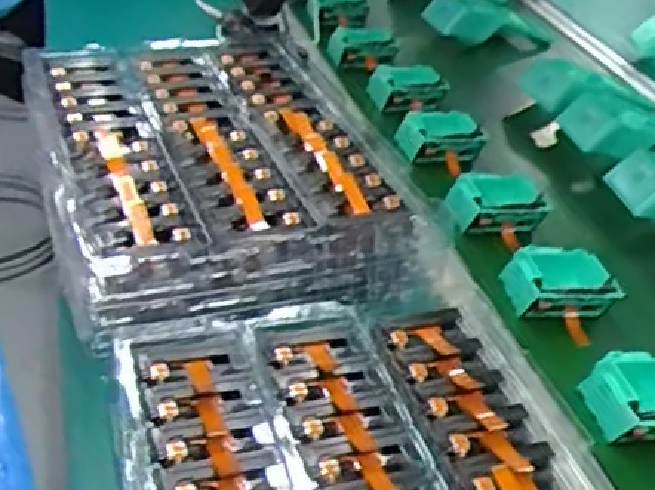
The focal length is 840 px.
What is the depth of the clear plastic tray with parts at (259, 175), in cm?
71.1
